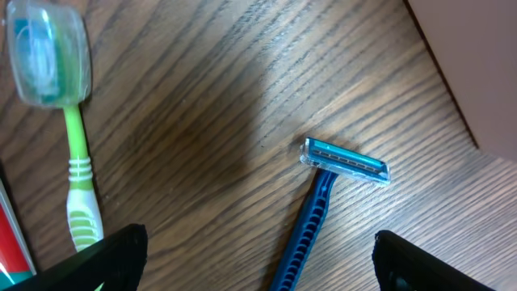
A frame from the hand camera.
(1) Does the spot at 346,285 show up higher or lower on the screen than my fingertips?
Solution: Lower
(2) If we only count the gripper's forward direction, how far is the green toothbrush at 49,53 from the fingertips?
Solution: About 2.3 centimeters
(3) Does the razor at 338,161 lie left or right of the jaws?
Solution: Right
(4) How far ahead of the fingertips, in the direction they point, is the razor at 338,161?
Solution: About 3.1 centimeters
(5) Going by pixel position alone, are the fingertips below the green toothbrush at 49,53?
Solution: Yes
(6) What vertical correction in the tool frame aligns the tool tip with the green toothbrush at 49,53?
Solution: 6.2 centimeters up
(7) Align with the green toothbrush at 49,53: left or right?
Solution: Left
